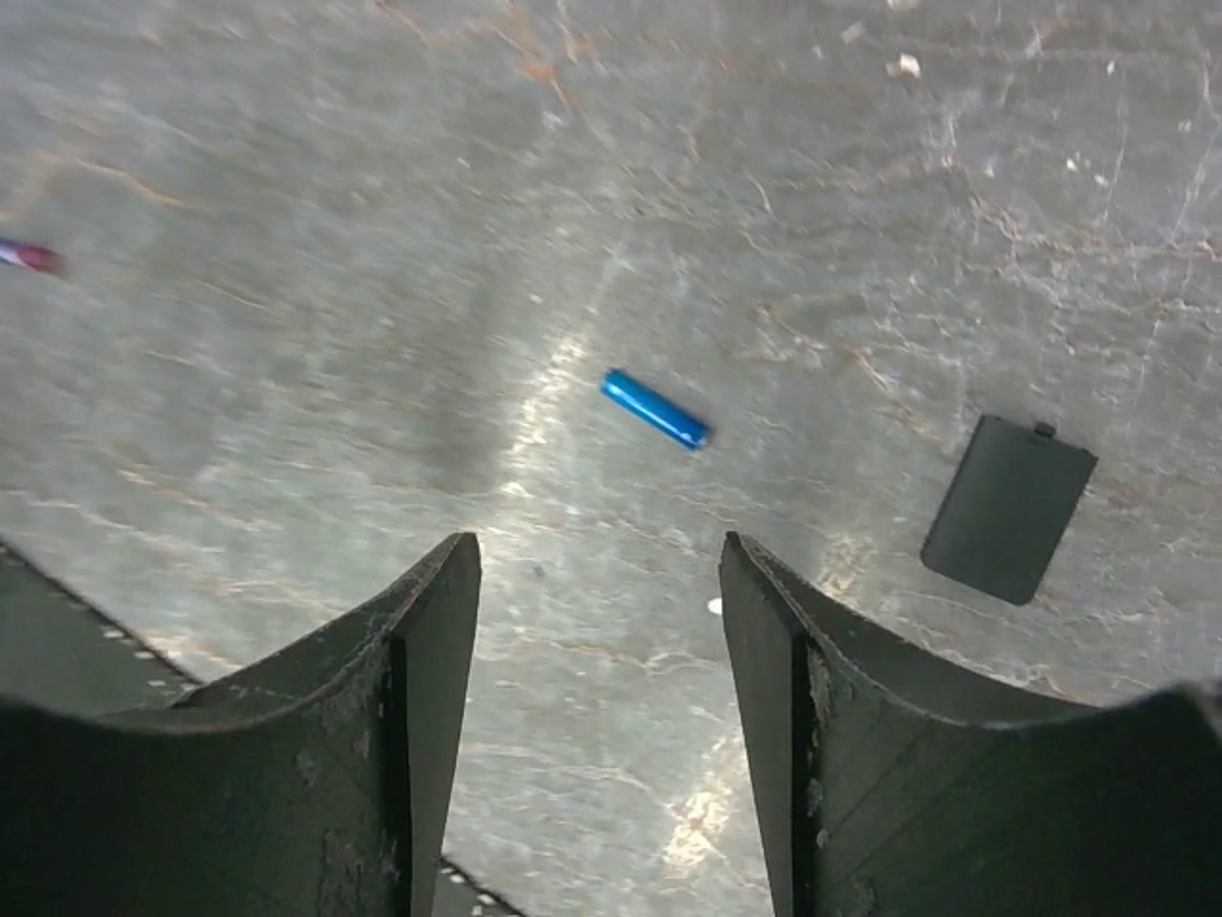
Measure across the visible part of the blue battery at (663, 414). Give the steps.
Real size ≈ 4.4 cm
Endpoints: (604, 377), (705, 441)
Size in the image = sqrt((705 - 604)^2 + (441 - 377)^2) = 120 px
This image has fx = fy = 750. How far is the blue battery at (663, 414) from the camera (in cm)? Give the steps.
Distance = focal length * real size / size in the image = 750 * 4.4 / 120 = 27.5 cm
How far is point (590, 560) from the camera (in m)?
0.287
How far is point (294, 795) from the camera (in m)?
0.061
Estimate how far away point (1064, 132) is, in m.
0.248
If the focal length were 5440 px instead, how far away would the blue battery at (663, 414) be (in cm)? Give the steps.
Distance = focal length * real size / size in the image = 5440 * 4.4 / 120 = 199.5 cm
